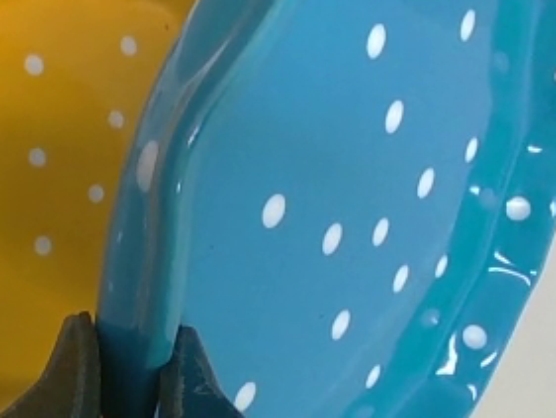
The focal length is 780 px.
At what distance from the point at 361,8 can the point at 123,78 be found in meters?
0.125

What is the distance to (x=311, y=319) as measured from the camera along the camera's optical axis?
0.205m

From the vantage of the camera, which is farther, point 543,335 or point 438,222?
point 543,335

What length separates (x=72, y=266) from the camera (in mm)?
270

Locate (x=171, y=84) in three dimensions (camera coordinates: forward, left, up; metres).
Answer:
(0.122, 0.017, 0.020)

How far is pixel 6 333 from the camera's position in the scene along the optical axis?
252mm

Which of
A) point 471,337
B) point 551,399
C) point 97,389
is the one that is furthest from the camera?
point 551,399

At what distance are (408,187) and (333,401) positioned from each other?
0.066 m

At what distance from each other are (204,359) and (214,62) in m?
0.045

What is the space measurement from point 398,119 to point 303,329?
0.061m

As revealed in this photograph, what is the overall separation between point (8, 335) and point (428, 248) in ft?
0.462

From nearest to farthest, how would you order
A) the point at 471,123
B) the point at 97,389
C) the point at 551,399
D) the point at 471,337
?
the point at 97,389
the point at 471,123
the point at 471,337
the point at 551,399

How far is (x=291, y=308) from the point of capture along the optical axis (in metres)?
0.195

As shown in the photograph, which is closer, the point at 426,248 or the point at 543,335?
the point at 426,248

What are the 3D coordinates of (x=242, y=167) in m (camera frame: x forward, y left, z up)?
(0.163, 0.008, 0.009)

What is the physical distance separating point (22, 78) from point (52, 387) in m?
0.178

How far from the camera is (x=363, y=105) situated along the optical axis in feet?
0.648

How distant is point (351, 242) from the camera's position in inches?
8.32

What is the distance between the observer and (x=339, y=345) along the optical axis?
0.222 metres

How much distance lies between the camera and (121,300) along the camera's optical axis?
12.2 cm

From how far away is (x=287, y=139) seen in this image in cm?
17.6

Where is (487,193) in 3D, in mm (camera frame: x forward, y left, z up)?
(265, -68, 5)

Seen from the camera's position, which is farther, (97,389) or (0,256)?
(0,256)
